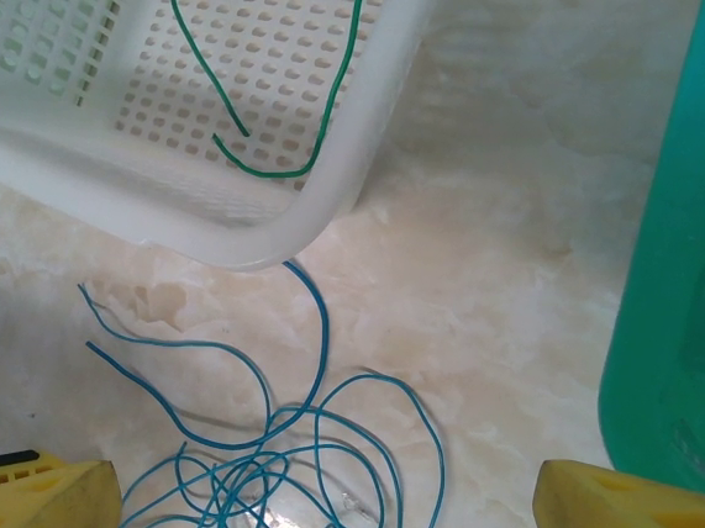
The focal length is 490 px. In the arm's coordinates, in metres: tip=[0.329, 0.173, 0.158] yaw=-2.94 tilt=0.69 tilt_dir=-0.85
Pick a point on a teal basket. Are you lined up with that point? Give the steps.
Teal basket: pixel (661, 381)
Going straight down, the gripper lands at: (445, 416)
Error right in the picture: about 0.065 m
Error up in the picture: about 0.018 m
Picture right, in the arm's axes = (cos(yaw), sin(yaw)) = (cos(-2.94), sin(-2.94)) = (-0.980, -0.200)
Picture up, in the arm's axes = (-sin(yaw), cos(yaw)) = (0.200, -0.980)
Move = error right * picture right + error up * picture up = 0.065 * (-0.980, -0.200) + 0.018 * (0.200, -0.980) = (-0.060, -0.031) m
Target = tip + move = (0.329, 0.173) + (-0.060, -0.031) = (0.269, 0.142) m
Distance to move = sqrt((-0.060)^2 + (-0.031)^2) = 0.068 m
Lined up (within 0.02 m)? 0.068 >= 0.02, so no
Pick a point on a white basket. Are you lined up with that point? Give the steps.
White basket: pixel (79, 101)
Going straight down, the gripper lands at: (445, 416)
Error right in the picture: about -0.217 m
Error up in the picture: about 0.191 m
Picture right, in the arm's axes = (cos(yaw), sin(yaw)) = (cos(-2.94), sin(-2.94)) = (-0.980, -0.200)
Picture up, in the arm's axes = (-sin(yaw), cos(yaw)) = (0.200, -0.980)
Move = error right * picture right + error up * picture up = -0.217 * (-0.980, -0.200) + 0.191 * (0.200, -0.980) = (0.251, -0.144) m
Target = tip + move = (0.329, 0.173) + (0.251, -0.144) = (0.580, 0.029) m
Distance to move = sqrt(0.251^2 + (-0.144)^2) = 0.289 m
Lined up (within 0.02 m)? 0.289 >= 0.02, so no
